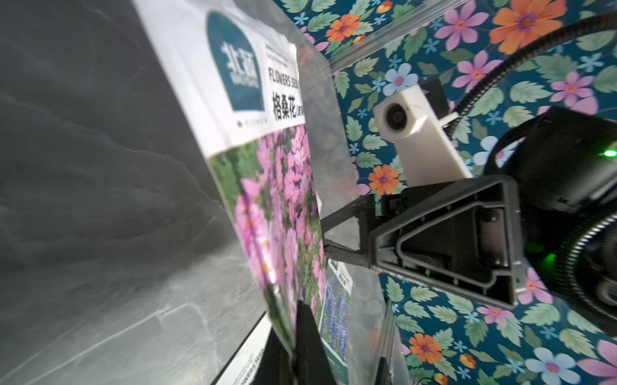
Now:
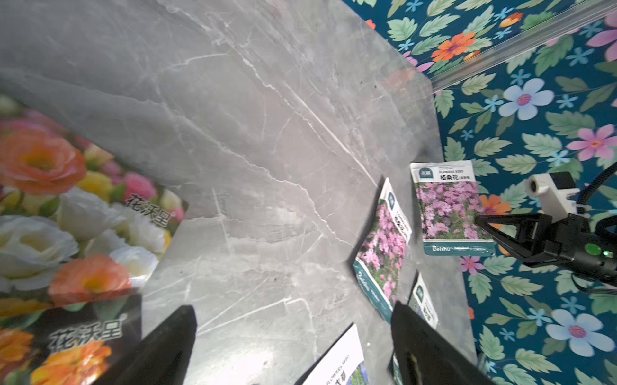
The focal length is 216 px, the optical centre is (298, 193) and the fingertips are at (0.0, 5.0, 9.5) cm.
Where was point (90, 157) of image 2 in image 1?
out of view
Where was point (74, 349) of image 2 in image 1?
out of view
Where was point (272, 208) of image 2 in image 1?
[123, 190]
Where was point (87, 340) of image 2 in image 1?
out of view
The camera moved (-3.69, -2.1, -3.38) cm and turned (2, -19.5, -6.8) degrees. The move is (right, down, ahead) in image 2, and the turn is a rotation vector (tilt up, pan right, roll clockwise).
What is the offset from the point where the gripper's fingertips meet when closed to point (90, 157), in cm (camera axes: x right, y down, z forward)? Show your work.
In image 1: out of view, so can't triangulate
Estimated depth: about 12.2 cm
Right of the camera = (x - centre x) * depth / focal length = (90 - 298) * 12.2 / 216 = -11.7 cm
Down from the camera = (y - centre y) * depth / focal length = (157 - 193) * 12.2 / 216 = -2.0 cm
Offset = (right, down, depth) - fingertips = (-11.7, -2.0, 12.2) - (0.0, 5.0, 9.5) = (-11.7, -7.0, 2.7) cm
Between the fingers? no
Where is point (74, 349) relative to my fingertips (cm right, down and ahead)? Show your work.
In image 1: out of view, so can't triangulate
Estimated depth: about 10.7 cm
Right of the camera: about -11.2 cm
Down from the camera: about 7.3 cm
Offset = (right, down, depth) - fingertips = (-11.2, 7.3, 10.7) - (0.0, 5.0, 9.5) = (-11.2, 2.3, 1.2) cm
Between the fingers? no
